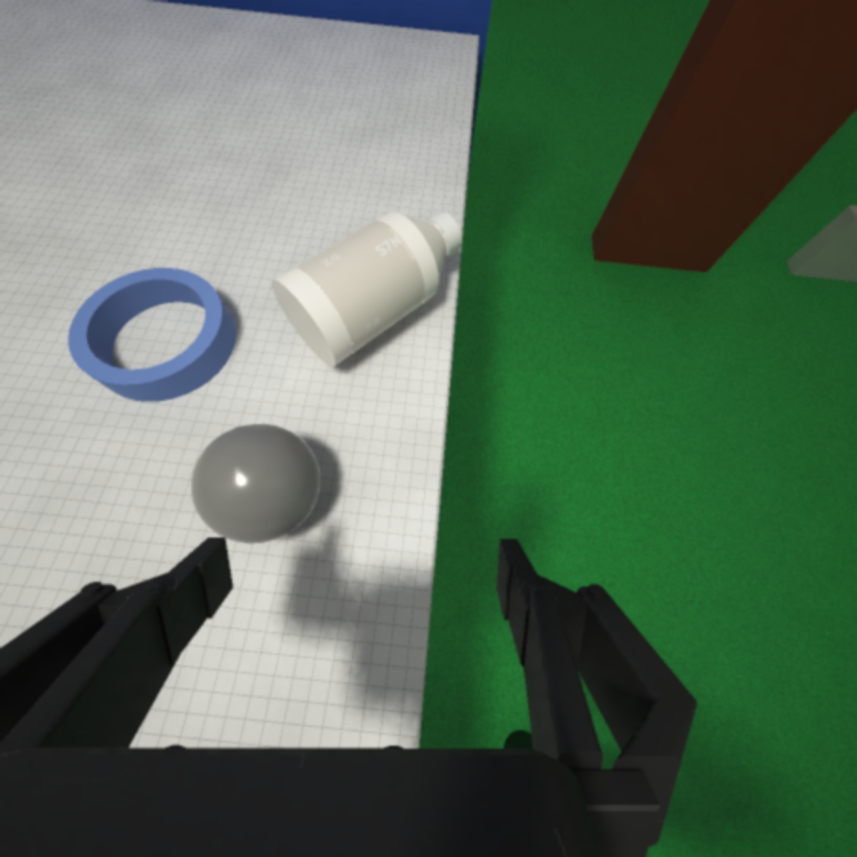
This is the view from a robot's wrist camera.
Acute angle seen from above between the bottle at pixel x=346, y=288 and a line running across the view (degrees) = 43
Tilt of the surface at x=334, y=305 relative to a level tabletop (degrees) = 38
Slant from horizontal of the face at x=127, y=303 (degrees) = 90
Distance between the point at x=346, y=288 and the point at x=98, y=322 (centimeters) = 18.4
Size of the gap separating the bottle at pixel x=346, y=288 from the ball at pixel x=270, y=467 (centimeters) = 5.8
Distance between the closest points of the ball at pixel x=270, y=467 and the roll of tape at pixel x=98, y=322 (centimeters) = 6.9
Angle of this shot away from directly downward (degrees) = 23
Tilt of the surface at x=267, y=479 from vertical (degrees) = 60
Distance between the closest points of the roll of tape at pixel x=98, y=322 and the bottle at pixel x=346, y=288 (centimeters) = 4.0
